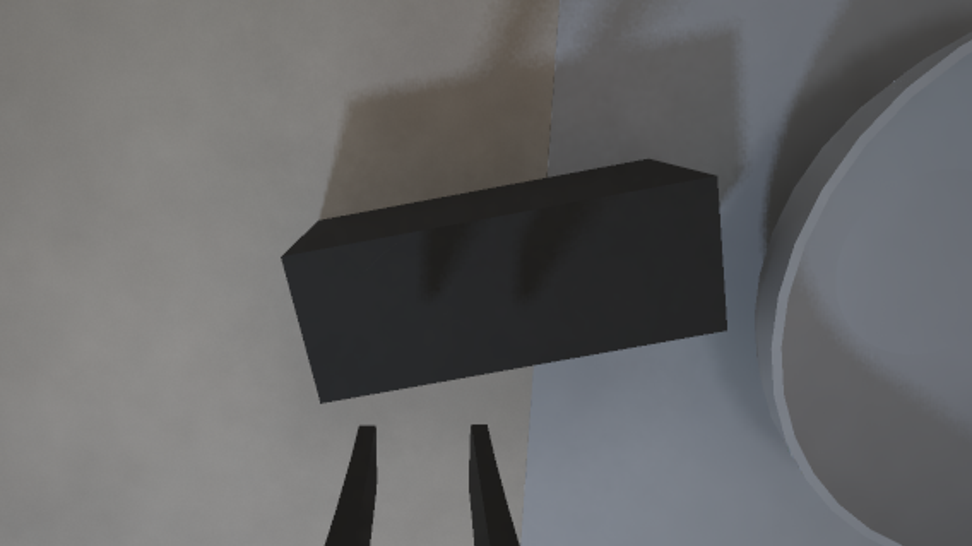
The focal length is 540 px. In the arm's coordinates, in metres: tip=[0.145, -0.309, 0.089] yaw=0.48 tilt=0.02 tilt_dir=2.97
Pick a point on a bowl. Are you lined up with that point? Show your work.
Bowl: pixel (895, 314)
Where the gripper would land: (426, 375)
Gap right in the image ≈ 0.183 m
Gap up in the image ≈ 0.004 m
Image right, in the arm's axes = (cos(yaw), sin(yaw)) = (cos(0.48), sin(0.48)) = (0.887, 0.462)
Image up, in the arm's axes = (-sin(yaw), cos(yaw)) = (-0.462, 0.887)
Move = gap right * image right + gap up * image up = 0.183 * (0.887, 0.462) + 0.004 * (-0.462, 0.887) = (0.160, 0.088) m
New position = tip + move = (0.145, -0.309) + (0.160, 0.088) = (0.305, -0.221) m
Length of the move = sqrt(0.160^2 + 0.088^2) = 0.183 m
Lined up (within 0.02 m)? 0.183 >= 0.02, so no
